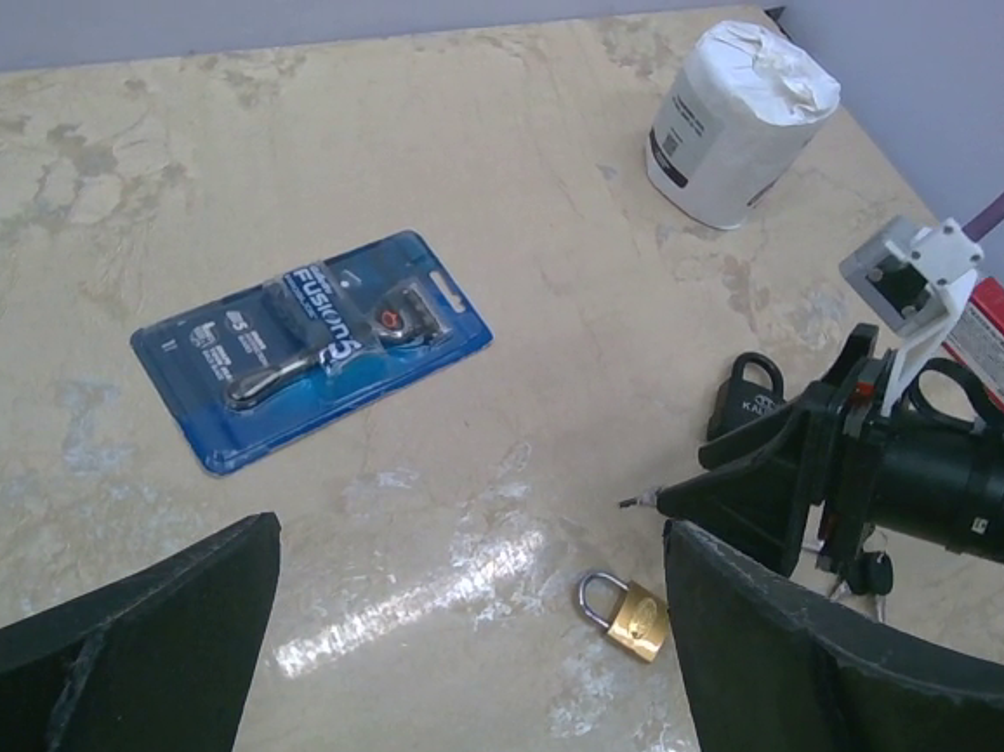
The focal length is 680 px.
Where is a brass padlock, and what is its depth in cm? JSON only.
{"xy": [640, 626], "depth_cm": 38.6}
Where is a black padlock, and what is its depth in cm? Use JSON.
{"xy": [744, 400], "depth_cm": 46.2}
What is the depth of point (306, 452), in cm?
38.6
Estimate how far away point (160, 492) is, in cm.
35.4
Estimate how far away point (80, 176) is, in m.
0.42
